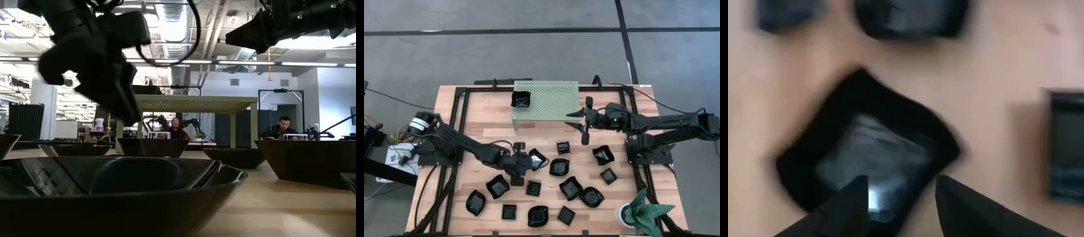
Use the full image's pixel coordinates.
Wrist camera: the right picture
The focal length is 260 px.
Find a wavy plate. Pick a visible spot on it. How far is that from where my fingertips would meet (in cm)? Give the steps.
Where the fingertips would meet: pixel (904, 188), depth ≈ 11.0 cm
Wavy plate: pixel (866, 160), depth ≈ 16.9 cm
Forward = object depth - fingertip depth = 16.9 - 11.0 = 5.9 cm
Right of the fingertips ≈ -1.9 cm
Down from the fingertips ≈ -0.8 cm
Distance = sqrt(forward^2 + right^2 + down^2) = sqrt(5.9^2 + (-1.9)^2 + (-0.8)^2) = 6.2 cm
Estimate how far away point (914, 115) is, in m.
0.17
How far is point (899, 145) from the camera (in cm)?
16.7
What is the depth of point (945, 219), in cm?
9.4
